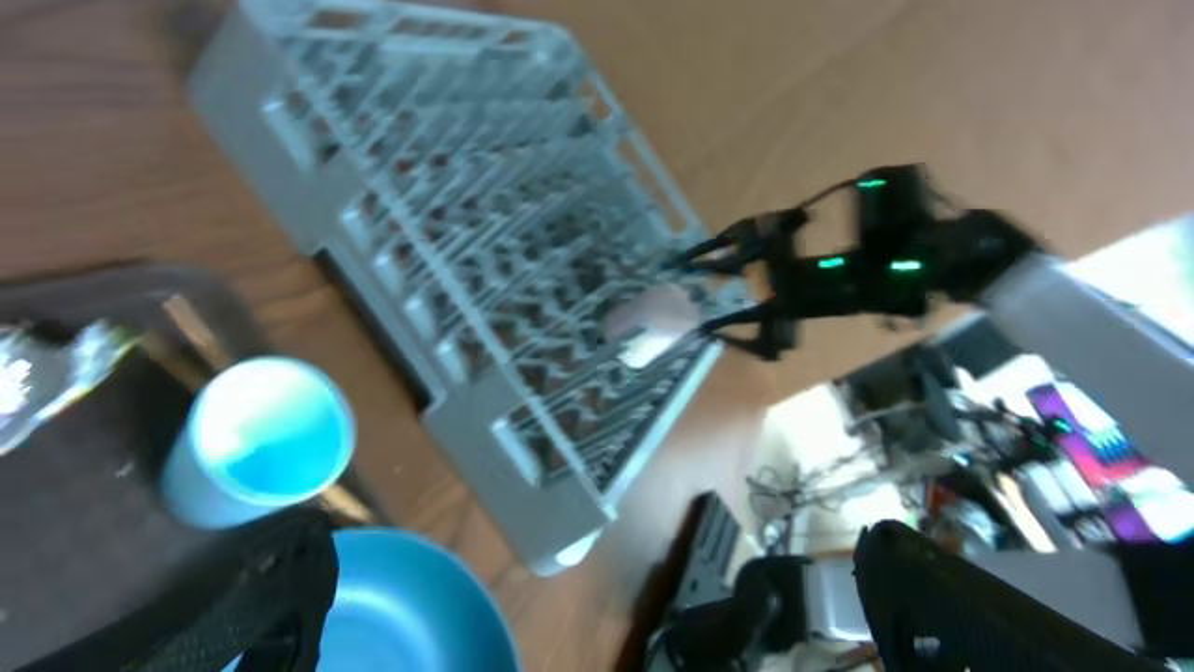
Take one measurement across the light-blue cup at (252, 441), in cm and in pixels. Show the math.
True size: about 7.2 cm
Edge pixels: (226, 372), (277, 508)
Size in pixels = sqrt((277 - 226)^2 + (508 - 372)^2) = 145 px
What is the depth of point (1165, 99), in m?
0.693
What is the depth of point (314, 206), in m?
0.445
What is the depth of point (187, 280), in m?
0.390
